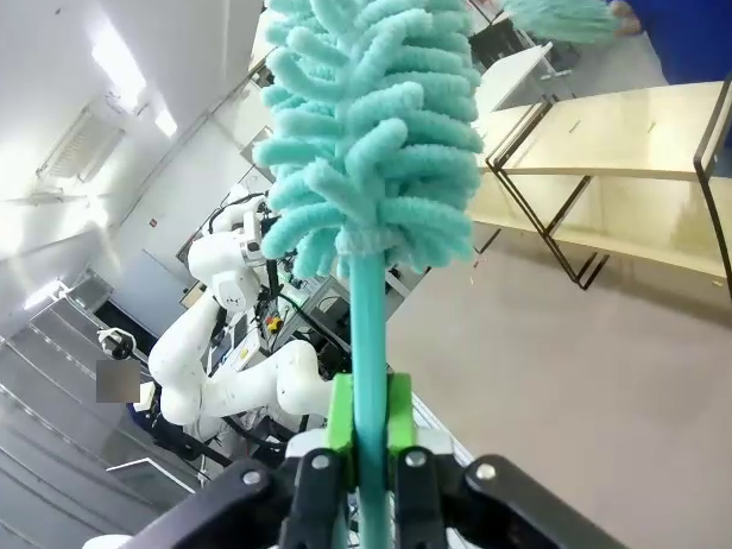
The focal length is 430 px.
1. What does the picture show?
A gripper holds a fluffy teal duster in a room with a white robot arm, wooden shelving with dark metal frames and bright ceiling lights.
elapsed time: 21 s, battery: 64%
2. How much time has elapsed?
21 seconds have elapsed.
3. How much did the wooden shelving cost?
I can't tell its price from the photo.
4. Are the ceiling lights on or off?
The ceiling lights are on.
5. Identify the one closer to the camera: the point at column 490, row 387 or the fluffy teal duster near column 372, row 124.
The fluffy teal duster near column 372, row 124
